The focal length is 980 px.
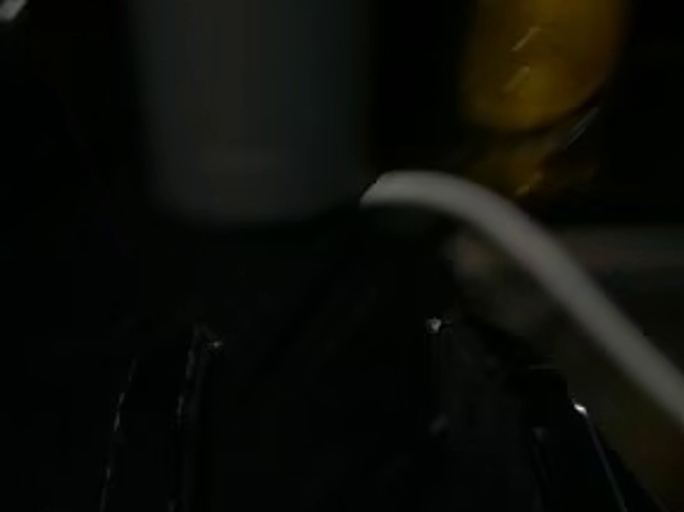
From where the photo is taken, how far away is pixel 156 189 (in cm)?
47.9

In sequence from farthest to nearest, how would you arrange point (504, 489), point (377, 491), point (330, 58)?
point (330, 58), point (377, 491), point (504, 489)

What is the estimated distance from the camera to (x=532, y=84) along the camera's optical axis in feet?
1.64

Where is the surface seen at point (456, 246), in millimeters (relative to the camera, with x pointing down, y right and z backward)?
(-5, 53, -464)

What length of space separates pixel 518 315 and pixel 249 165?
154 millimetres

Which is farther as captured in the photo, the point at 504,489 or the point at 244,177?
the point at 244,177

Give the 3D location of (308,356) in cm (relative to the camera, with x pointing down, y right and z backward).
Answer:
(3.6, -1.3, -36.1)

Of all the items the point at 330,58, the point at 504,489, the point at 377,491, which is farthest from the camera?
the point at 330,58

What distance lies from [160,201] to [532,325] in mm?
191

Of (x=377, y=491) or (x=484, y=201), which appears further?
(x=484, y=201)

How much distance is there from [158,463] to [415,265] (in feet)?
1.17

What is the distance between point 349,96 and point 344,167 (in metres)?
0.04

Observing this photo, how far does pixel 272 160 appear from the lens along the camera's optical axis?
1.421ft

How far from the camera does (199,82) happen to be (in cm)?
42.0

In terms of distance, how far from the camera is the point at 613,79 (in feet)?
1.67

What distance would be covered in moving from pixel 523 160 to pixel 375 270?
0.13 m

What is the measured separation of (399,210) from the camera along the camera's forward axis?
47.7 cm

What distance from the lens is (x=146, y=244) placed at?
43.0cm

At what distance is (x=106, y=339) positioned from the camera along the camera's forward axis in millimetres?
360

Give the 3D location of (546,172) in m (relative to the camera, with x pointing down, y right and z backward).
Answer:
(-0.044, 0.104, -0.510)

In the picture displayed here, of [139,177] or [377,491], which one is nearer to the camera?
[377,491]

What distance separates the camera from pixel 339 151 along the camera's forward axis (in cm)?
44.3

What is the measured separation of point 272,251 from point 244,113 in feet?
0.21
